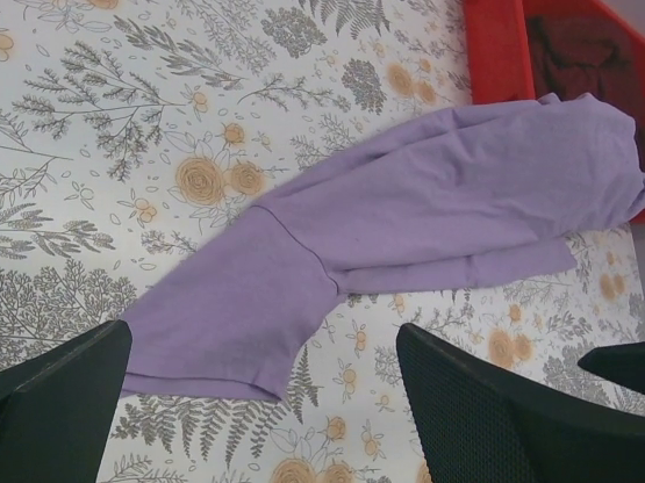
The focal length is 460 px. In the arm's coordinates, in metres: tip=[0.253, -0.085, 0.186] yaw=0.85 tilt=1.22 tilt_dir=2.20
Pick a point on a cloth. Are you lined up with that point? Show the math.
Cloth: at (478, 187)
Going straight down, the gripper lands at: (124, 370)
Gap right in the picture ≈ 0.341 m
Gap up in the picture ≈ 0.203 m
Picture right, in the arm's axes = (cos(yaw), sin(yaw)) = (cos(0.85), sin(0.85)) = (0.660, 0.751)
Picture up, in the arm's axes = (-sin(yaw), cos(yaw)) = (-0.751, 0.660)
Move = gap right × picture right + gap up × picture up = 0.341 × (0.660, 0.751) + 0.203 × (-0.751, 0.660) = (0.073, 0.390) m
New position = tip + move = (0.253, -0.085) + (0.073, 0.390) = (0.326, 0.305) m
Distance to move = √(0.073² + 0.390²) = 0.397 m
Lined up (within 0.02 m)? 0.397 ≥ 0.02, so no
